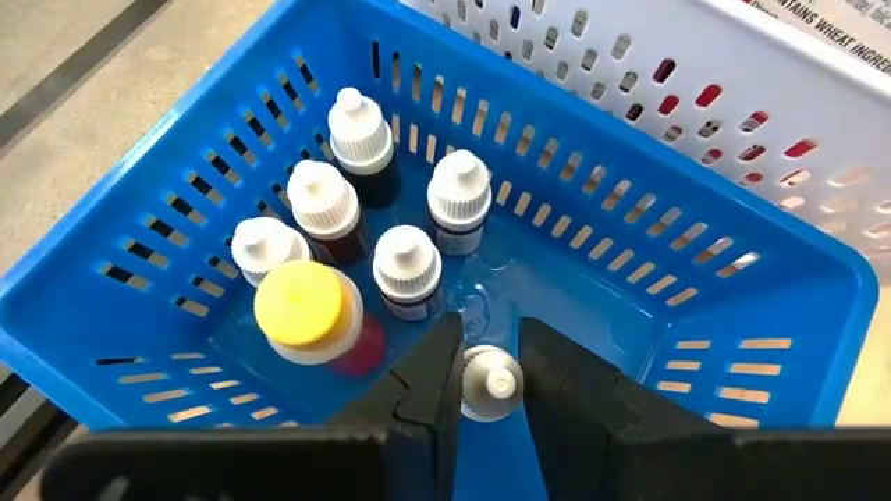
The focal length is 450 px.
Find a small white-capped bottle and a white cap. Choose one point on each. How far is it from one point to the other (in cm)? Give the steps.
Small white-capped bottle: at (270, 244), depth ≈ 10.5 cm
White cap: at (357, 124), depth ≈ 11.7 cm
Gap across the image ≈ 3.6 cm
Depth gap = 11.7 - 10.5 = 1.2 cm
Distance = √(gap across the image² + depth gap²) = √(3.6² + 1.2²) = 3.8 cm
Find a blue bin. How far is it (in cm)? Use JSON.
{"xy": [638, 252], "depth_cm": 13.1}
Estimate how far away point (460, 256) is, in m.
0.150
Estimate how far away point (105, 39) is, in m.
1.167
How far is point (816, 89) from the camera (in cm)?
8.0
